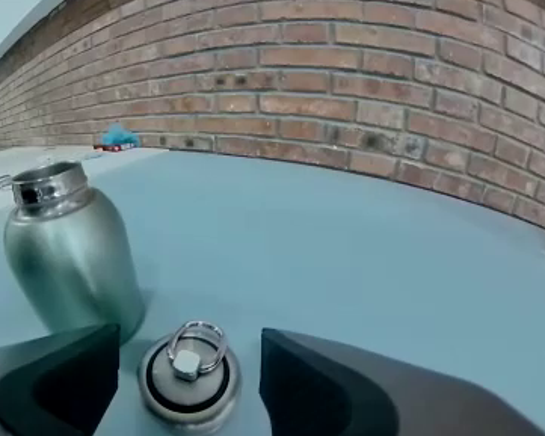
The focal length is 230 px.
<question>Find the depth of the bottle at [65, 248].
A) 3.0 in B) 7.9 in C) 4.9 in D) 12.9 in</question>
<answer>A)</answer>
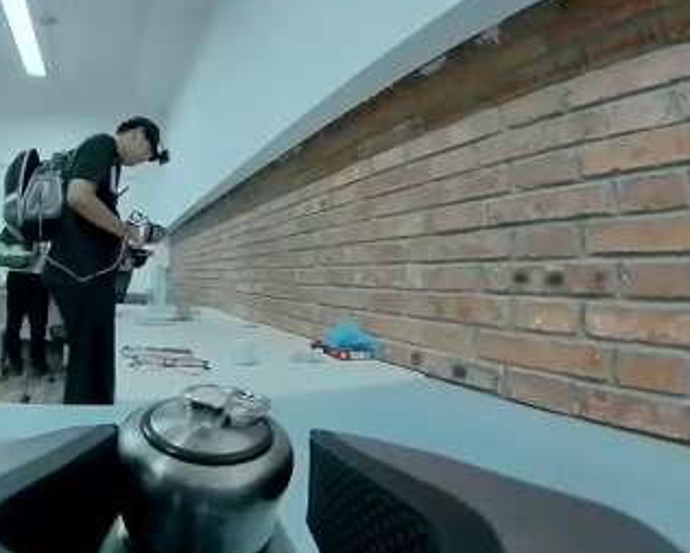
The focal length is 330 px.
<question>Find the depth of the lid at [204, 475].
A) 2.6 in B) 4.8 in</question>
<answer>A)</answer>
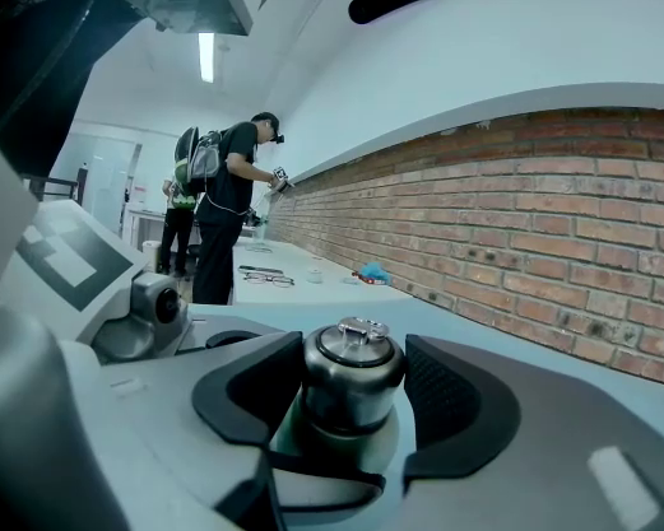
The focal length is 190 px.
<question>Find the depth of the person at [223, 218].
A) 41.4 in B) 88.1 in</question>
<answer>A)</answer>
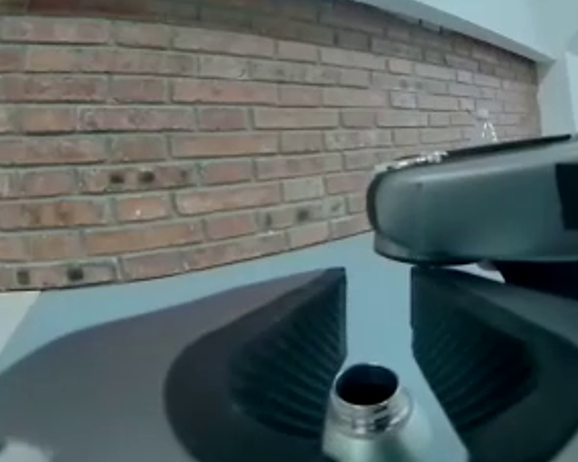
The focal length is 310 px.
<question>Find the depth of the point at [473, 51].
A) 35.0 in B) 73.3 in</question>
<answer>A)</answer>
